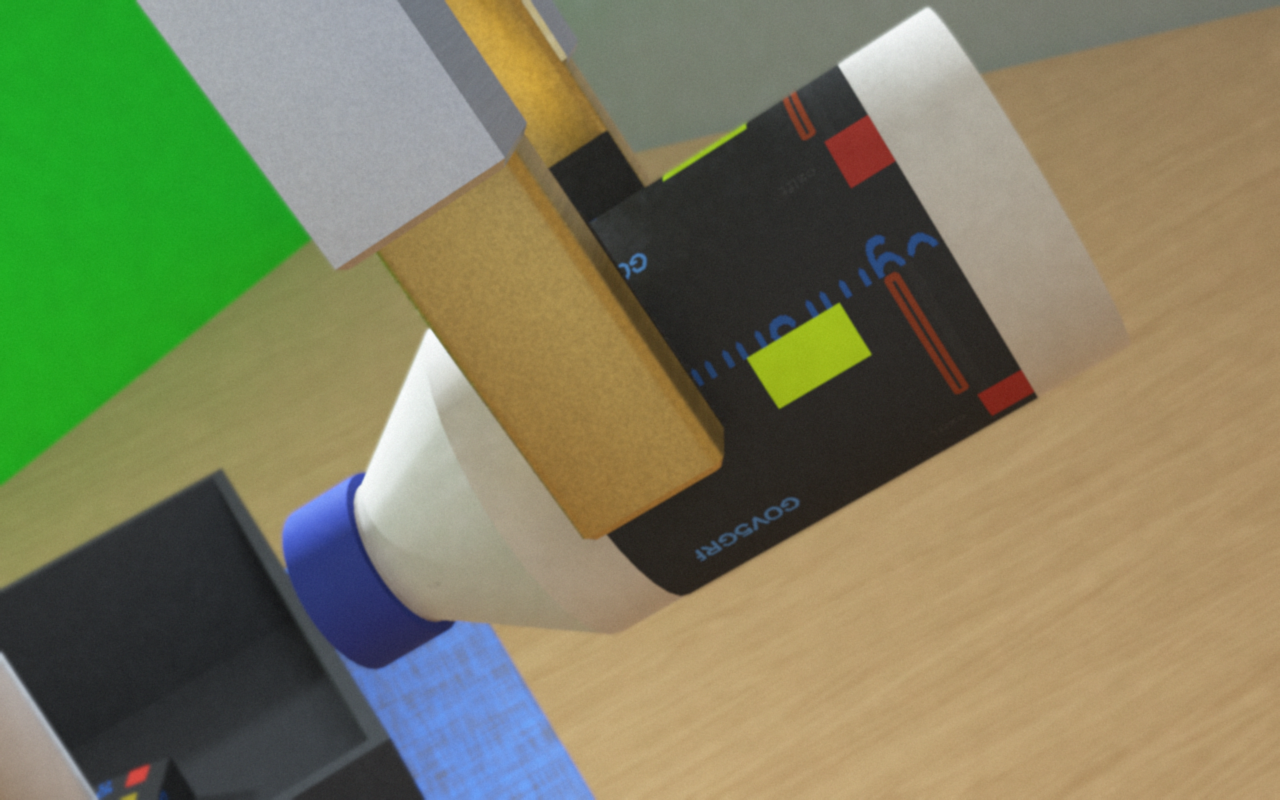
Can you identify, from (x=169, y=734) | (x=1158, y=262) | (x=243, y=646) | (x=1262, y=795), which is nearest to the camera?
(x=169, y=734)

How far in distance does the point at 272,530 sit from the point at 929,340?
2902 mm

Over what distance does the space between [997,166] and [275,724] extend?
31.10 inches

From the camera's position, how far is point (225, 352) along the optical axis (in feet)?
13.711

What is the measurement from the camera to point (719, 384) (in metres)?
0.208

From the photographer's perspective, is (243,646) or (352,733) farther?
(243,646)

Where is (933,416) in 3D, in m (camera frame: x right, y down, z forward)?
(0.041, 0.002, 0.213)

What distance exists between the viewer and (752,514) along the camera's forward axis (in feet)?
0.716

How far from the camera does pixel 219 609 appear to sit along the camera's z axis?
3.255 feet

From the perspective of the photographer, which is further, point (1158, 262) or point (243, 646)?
point (1158, 262)

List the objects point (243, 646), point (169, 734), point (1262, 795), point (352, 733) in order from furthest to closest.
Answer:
point (1262, 795)
point (243, 646)
point (169, 734)
point (352, 733)

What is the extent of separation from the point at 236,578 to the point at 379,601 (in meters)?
0.792

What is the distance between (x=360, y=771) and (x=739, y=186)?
47.0cm

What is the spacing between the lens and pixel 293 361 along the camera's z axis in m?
3.882

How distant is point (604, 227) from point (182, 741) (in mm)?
794

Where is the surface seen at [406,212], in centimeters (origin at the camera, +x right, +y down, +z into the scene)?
(-2.7, -2.2, 17.5)

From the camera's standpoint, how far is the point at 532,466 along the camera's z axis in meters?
0.198

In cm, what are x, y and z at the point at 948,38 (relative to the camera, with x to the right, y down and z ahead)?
(4.2, -4.9, 20.7)

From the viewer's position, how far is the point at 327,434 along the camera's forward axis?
3.338 m

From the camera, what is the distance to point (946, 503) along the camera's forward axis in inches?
85.61

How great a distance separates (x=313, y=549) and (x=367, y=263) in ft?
14.029

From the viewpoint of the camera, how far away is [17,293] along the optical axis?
3986 millimetres
